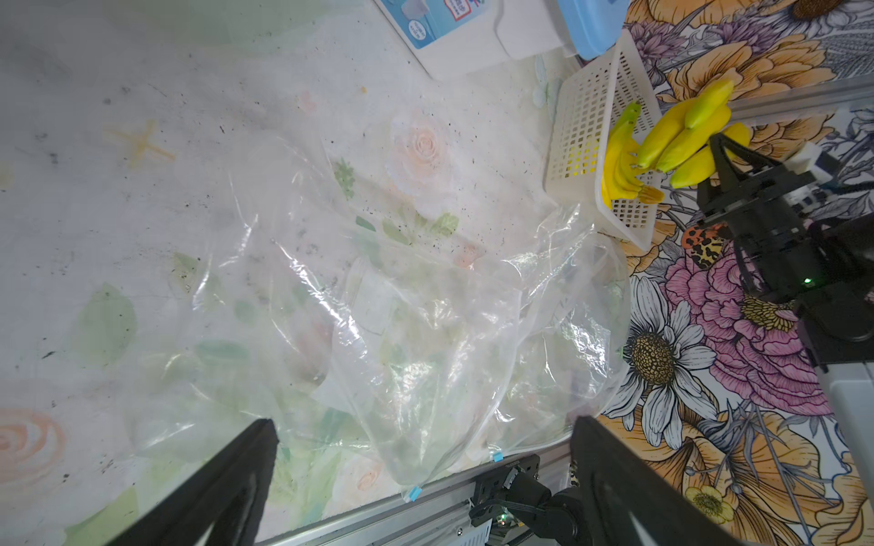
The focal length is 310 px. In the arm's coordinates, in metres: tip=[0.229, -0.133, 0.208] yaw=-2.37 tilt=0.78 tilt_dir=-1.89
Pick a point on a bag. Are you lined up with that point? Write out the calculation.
Bag: pixel (416, 321)
Where the gripper would land if lowered vertically: (260, 303)
Error right in the image ≈ 0.165 m
Error up in the image ≈ -0.050 m
Image right, in the arm's axes = (cos(yaw), sin(yaw)) = (cos(-2.37), sin(-2.37)) = (-0.717, -0.697)
Image up, in the arm's axes = (-sin(yaw), cos(yaw)) = (0.697, -0.717)
Move = error right · image right + error up · image up = 0.165 · (-0.717, -0.697) + (-0.050) · (0.697, -0.717) = (-0.153, -0.079) m
Target = tip + move = (0.229, -0.133) + (-0.153, -0.079) = (0.076, -0.212) m
Distance to move = √((-0.153)² + (-0.079)²) = 0.172 m
Lined up (within 0.02 m)? 0.172 ≥ 0.02, so no
